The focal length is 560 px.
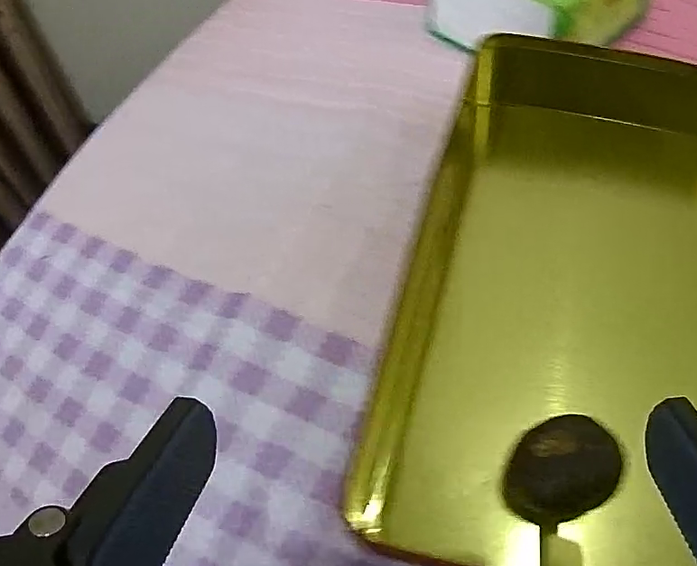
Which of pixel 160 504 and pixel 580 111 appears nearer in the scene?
pixel 160 504

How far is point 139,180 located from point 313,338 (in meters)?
0.15

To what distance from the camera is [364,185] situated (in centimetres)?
27.3

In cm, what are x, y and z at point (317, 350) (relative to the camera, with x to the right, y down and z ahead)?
(-1.3, 2.8, 22.8)

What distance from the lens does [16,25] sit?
810mm

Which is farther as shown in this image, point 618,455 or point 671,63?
point 671,63

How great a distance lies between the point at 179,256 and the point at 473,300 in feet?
0.47

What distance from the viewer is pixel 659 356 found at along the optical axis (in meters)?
0.20

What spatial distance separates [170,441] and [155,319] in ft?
0.55

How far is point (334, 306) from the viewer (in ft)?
0.78

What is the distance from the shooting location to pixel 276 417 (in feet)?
0.70

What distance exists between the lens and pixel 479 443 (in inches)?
7.80

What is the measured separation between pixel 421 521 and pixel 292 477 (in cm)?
5.1

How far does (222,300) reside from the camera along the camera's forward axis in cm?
25.0

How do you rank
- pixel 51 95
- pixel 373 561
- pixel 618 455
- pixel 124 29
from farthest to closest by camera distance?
pixel 51 95 → pixel 124 29 → pixel 373 561 → pixel 618 455

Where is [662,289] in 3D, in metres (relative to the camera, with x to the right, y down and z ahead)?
(0.136, 0.004, 0.216)

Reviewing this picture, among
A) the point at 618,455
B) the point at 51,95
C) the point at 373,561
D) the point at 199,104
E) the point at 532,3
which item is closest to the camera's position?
the point at 618,455

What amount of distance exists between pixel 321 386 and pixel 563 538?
10.9 centimetres

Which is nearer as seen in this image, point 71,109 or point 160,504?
point 160,504

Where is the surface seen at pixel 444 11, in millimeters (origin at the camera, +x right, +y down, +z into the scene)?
(56, -168, 311)

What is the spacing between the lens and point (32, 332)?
26.1 cm

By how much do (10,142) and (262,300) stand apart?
95.5cm

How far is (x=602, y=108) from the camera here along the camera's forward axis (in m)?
0.26
